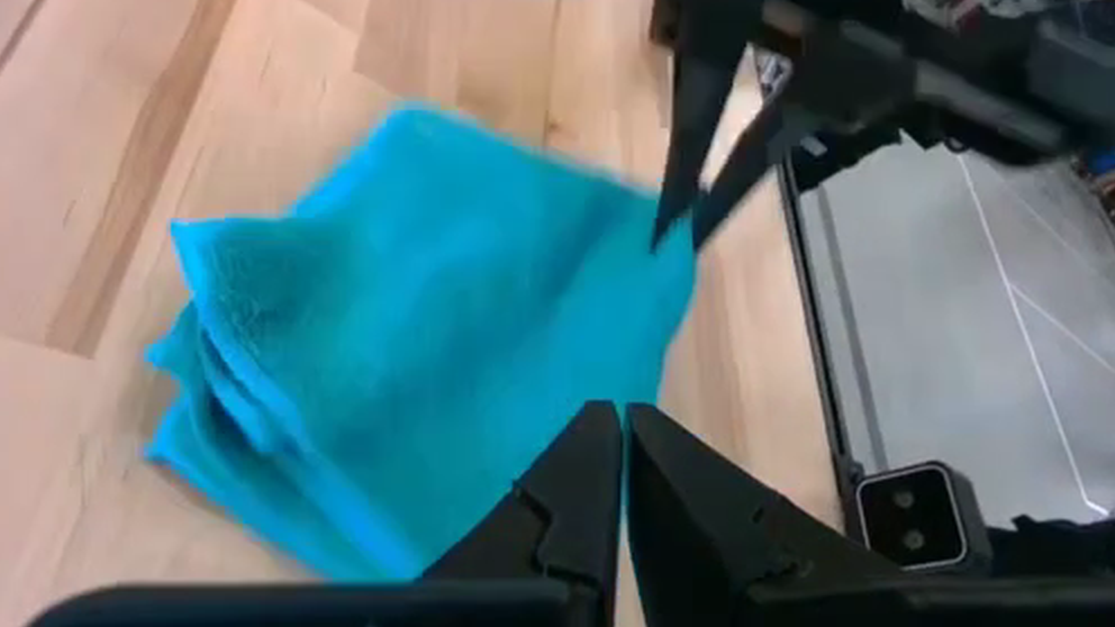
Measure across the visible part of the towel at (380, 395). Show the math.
Actual span ≈ 14.4 cm
Opposite edges: (312, 569), (485, 130)
Apparent span = √((485 − 312)² + (569 − 130)²) = 472 px
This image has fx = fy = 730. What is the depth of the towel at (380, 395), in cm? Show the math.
Depth = focal length × actual span / apparent span = 730 × 14.4 / 472 = 22.3 cm
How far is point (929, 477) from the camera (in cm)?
32.7
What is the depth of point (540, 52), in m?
0.346
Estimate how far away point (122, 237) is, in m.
0.187
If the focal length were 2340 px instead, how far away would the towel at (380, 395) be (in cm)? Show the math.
Depth = focal length × actual span / apparent span = 2340 × 14.4 / 472 = 71.4 cm
